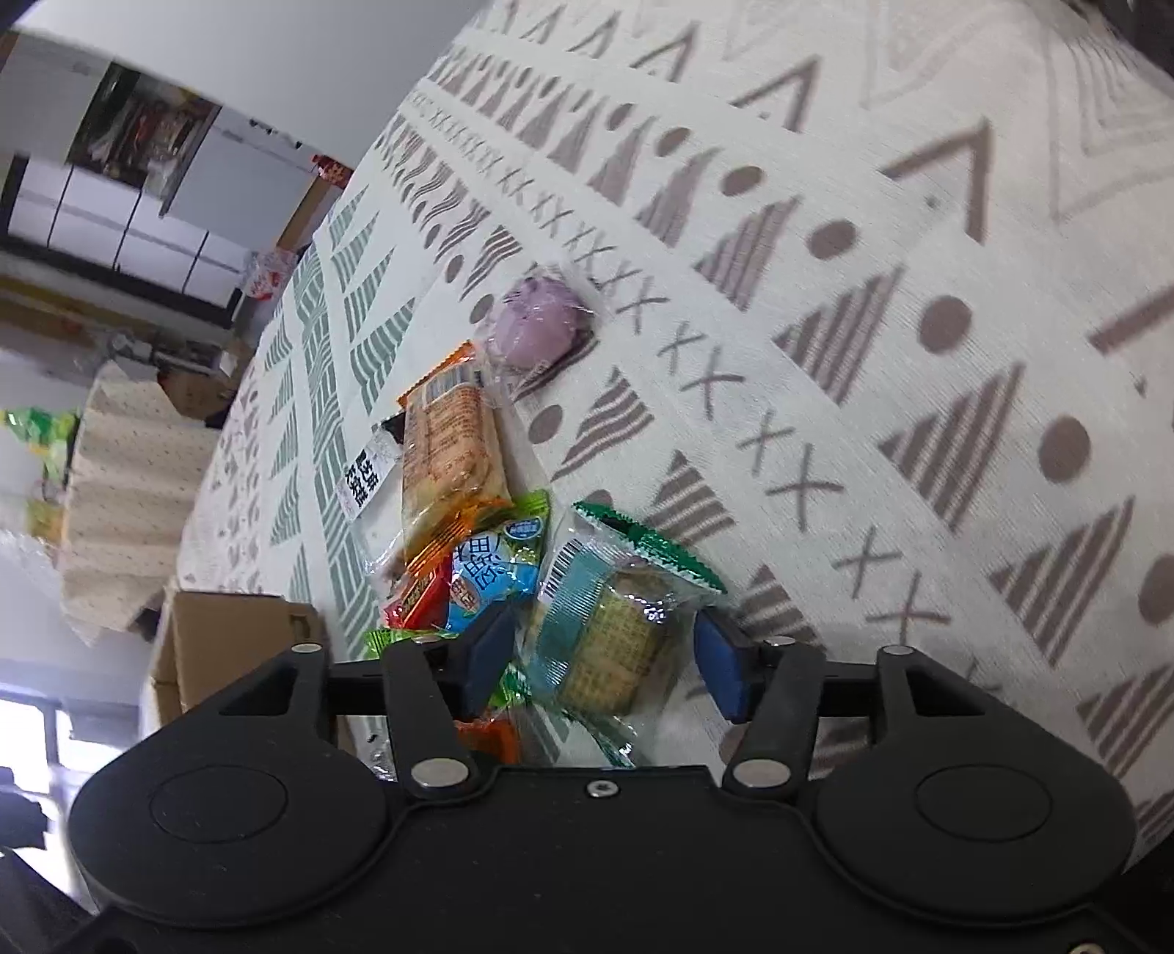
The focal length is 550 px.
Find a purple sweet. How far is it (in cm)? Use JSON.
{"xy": [536, 326], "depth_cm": 19.9}
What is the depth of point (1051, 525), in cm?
9.5
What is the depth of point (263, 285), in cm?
205.6
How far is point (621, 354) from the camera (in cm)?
19.0
